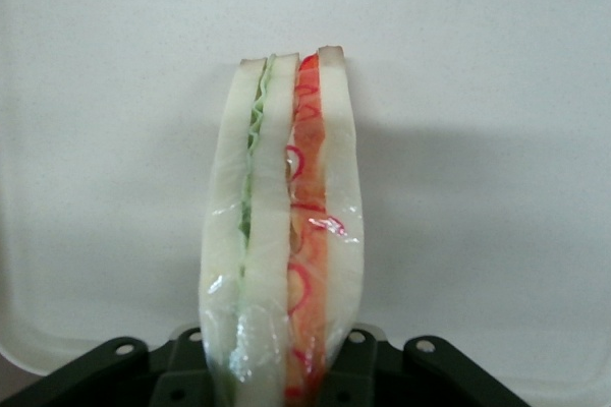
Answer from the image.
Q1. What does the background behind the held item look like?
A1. It is a plain, pale, smooth-looking surface with a rounded edge near the bottom left.

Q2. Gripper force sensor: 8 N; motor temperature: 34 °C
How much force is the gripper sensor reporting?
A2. The gripper force sensor is reporting 8 N.

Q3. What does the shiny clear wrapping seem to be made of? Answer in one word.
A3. Plastic

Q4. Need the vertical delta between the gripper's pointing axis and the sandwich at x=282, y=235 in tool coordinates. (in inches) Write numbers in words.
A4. Up by two inches.

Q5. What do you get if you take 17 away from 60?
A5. Taking 17 away from 60 leaves 43.

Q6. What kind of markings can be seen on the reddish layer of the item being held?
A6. It has thin, curved pinkish-red lines running across it.

